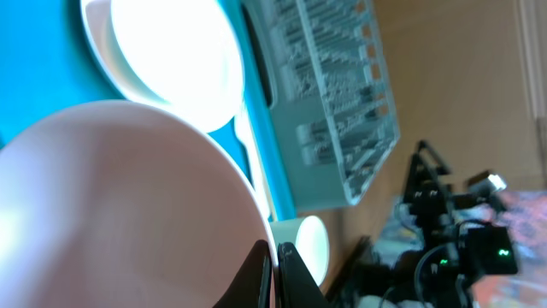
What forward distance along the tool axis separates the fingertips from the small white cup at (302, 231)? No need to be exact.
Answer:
It's 6 inches.
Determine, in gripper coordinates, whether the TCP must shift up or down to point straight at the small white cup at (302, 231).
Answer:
You'd move down.
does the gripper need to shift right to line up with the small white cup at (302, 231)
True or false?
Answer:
true
